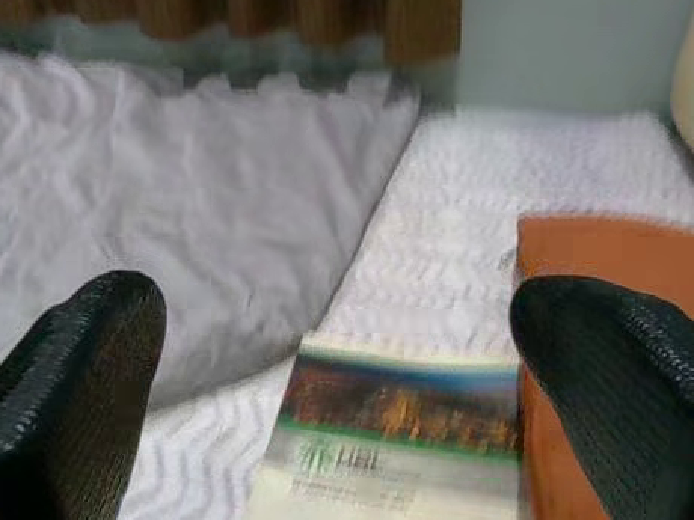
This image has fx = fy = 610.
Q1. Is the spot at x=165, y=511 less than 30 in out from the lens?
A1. Yes.

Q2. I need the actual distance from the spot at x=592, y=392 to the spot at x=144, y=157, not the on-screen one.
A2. Roughly 33.1 in.

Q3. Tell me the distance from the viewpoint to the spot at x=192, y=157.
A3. Roughly 33.2 in.

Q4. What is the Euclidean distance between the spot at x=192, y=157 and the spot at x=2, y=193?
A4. Roughly 9.8 in.

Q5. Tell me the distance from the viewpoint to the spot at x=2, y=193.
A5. Roughly 29.9 in.

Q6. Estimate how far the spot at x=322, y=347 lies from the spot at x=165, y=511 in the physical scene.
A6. Roughly 7.7 in.

